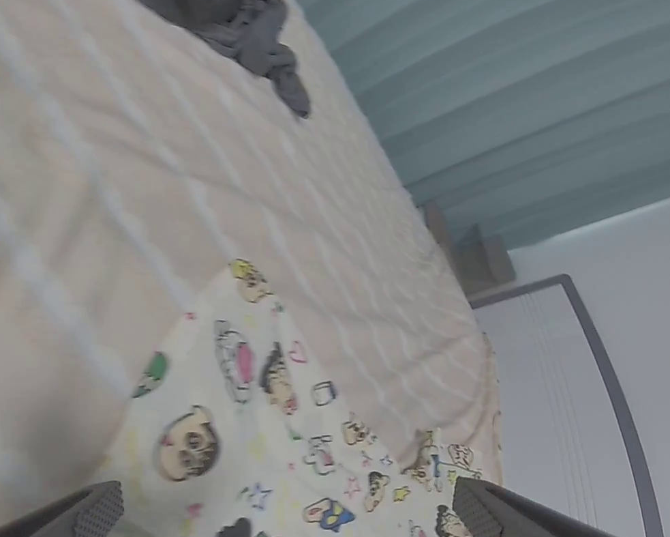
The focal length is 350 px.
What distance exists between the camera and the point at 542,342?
43.46 inches

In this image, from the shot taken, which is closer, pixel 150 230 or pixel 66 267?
pixel 66 267

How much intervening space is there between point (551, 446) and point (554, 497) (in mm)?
143

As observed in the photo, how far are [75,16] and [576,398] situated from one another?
4.188 feet

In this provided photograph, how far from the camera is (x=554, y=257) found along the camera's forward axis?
1.427 m

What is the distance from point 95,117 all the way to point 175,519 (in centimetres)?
27.8

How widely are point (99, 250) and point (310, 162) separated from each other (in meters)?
0.403

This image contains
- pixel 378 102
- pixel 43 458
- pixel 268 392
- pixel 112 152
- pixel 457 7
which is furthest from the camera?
pixel 378 102

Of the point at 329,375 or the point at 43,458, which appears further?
the point at 329,375

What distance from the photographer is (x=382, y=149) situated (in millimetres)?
1103

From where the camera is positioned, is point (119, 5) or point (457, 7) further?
point (457, 7)

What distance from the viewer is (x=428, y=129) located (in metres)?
1.355

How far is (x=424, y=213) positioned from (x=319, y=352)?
4.383 feet

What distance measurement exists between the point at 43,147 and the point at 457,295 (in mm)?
893

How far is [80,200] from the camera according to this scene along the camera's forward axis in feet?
0.614

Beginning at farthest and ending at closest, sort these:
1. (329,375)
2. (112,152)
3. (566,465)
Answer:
(566,465)
(329,375)
(112,152)

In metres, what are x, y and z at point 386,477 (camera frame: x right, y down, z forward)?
(0.067, 0.244, 0.375)

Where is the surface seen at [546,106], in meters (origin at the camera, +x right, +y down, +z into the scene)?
(0.812, -0.624, 1.215)

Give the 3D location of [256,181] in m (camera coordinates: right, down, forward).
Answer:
(-0.085, -0.098, 0.382)

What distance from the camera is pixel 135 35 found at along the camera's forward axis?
28.5 centimetres

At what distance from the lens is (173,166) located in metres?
0.273

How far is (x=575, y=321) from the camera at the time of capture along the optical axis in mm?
1099

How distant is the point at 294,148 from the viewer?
0.509 meters
